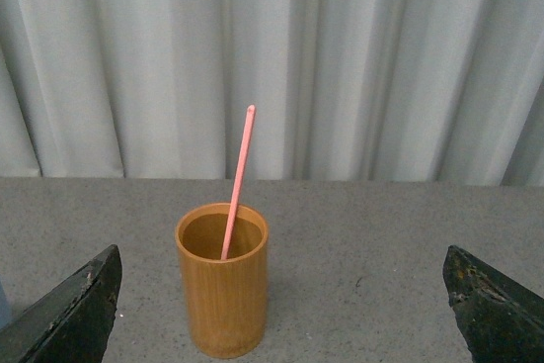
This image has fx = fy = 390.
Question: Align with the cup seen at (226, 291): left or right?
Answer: Left.

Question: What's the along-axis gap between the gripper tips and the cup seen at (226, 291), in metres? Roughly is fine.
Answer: 0.16 metres.

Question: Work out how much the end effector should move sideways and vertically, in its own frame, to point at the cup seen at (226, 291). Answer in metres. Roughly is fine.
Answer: Left: 0.02 metres, then down: 0.18 metres.

